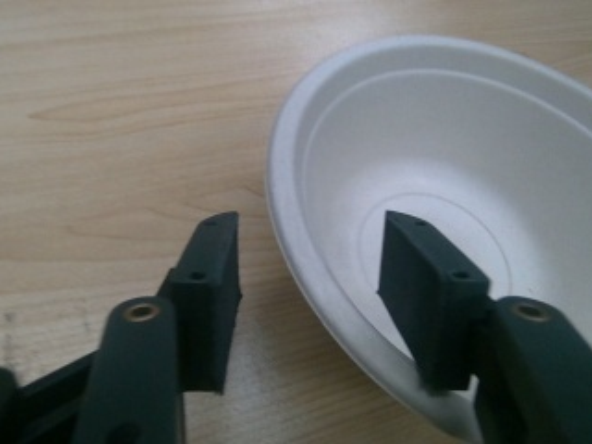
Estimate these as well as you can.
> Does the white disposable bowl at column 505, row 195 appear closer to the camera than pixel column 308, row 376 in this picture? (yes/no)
No
